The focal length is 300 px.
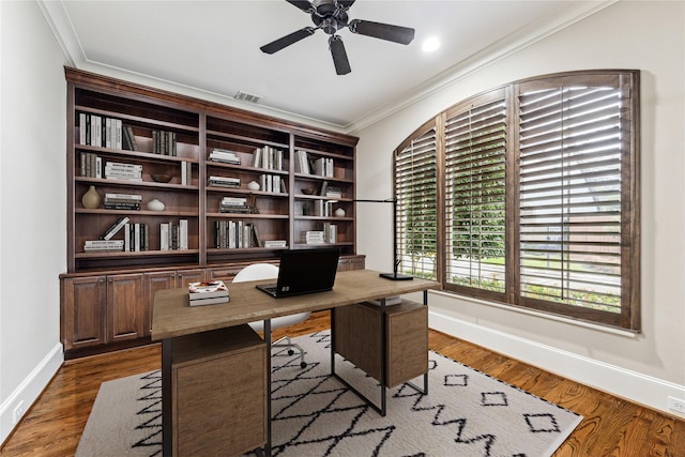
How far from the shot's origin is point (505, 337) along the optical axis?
8.44 ft

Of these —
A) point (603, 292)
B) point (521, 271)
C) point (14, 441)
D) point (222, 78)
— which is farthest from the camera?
point (222, 78)

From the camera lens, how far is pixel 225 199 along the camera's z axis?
11.4ft

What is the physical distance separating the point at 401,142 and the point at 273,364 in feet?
9.25

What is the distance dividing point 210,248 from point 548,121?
344cm

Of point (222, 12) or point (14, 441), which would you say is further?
point (222, 12)

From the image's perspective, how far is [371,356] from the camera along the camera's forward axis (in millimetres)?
1840

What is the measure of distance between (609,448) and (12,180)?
3463mm

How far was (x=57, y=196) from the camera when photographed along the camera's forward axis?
7.80 feet

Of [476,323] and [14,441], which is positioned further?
[476,323]

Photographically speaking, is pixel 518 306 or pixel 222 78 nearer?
pixel 518 306

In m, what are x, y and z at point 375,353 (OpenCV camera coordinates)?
(0.20, 0.76, 1.81)

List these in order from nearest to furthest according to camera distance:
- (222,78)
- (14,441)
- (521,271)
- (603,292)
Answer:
1. (14,441)
2. (603,292)
3. (521,271)
4. (222,78)

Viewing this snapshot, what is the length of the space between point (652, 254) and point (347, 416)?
2.12m

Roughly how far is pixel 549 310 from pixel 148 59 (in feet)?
13.3

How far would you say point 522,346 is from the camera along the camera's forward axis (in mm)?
2455

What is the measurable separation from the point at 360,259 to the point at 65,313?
3.12 m

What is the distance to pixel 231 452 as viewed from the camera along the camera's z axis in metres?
1.25

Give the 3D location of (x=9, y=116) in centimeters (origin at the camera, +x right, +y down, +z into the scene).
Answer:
(-183, -62, 163)

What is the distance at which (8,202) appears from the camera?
1.62 metres

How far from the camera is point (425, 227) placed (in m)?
3.36

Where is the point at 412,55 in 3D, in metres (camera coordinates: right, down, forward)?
(0.64, -1.57, 2.70)

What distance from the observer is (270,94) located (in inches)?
137
